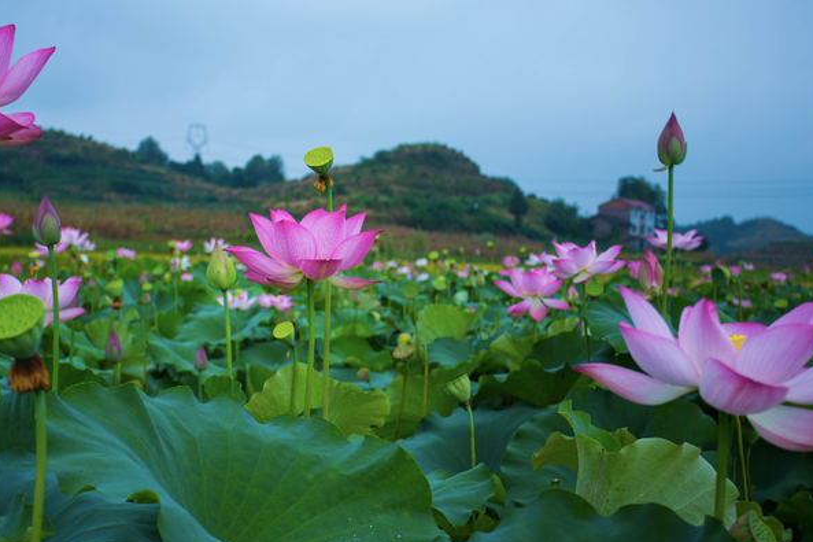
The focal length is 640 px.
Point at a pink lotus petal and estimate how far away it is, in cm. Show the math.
Pixel: (632, 384)
Endpoints: (573, 367), (693, 390)
Apparent size = sqrt((693 - 573)**2 + (390 - 367)**2) = 122 px
True size ~ 11.8 cm
Depth = focal length * true size / apparent size = 640 * 11.8 / 122 = 61.9 cm
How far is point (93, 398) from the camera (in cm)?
82.0
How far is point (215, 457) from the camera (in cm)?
84.4
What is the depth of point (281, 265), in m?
0.975
